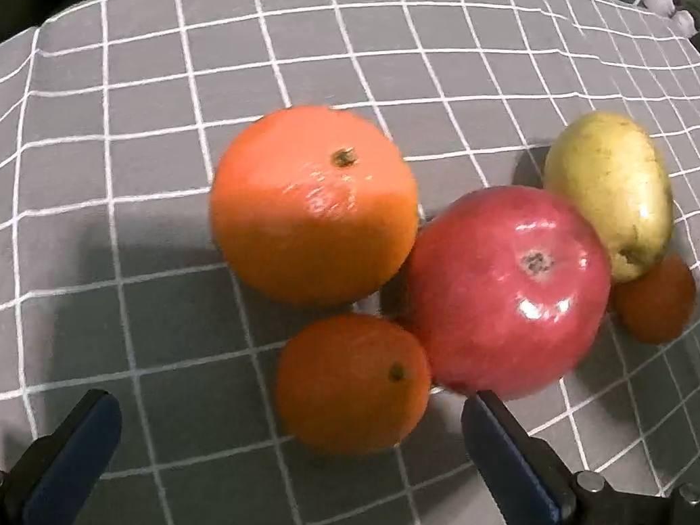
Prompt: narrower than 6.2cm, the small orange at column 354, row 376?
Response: Yes.

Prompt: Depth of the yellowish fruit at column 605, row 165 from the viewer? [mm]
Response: 121mm.

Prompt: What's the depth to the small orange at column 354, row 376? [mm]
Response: 102mm.

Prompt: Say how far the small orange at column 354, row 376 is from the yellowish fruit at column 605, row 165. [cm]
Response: 12.6cm.

